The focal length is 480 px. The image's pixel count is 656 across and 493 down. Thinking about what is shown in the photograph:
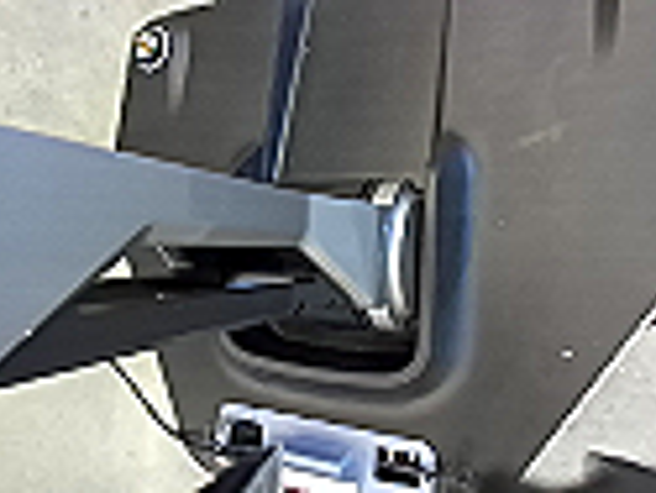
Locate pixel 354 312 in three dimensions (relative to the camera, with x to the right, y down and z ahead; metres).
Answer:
(0.020, 0.049, 0.352)

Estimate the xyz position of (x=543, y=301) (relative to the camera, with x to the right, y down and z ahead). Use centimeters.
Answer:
(16.7, 4.3, 35.6)

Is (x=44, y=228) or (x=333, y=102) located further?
(x=333, y=102)

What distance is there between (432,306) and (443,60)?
0.768 ft

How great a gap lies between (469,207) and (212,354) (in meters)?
0.304

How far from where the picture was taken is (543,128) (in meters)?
0.376

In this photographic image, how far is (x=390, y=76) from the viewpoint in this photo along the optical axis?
1.596 feet

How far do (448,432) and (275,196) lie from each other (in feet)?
0.818

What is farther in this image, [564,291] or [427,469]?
[427,469]

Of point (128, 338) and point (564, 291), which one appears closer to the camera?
point (128, 338)

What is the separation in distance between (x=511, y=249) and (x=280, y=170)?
269mm

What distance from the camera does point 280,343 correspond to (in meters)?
0.484

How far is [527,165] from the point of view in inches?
14.83

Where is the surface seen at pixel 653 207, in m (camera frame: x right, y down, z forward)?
(0.243, -0.030, 0.335)

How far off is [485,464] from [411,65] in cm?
37.5

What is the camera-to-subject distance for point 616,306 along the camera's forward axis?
33.5cm

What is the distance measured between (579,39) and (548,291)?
21.0cm

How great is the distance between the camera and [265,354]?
1.502 ft

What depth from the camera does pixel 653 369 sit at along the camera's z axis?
582 millimetres

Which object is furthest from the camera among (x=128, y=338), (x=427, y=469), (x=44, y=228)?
(x=427, y=469)

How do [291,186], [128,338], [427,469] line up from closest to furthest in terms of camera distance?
[128,338] → [427,469] → [291,186]

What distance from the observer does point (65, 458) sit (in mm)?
1084

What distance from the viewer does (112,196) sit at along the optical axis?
0.538 feet
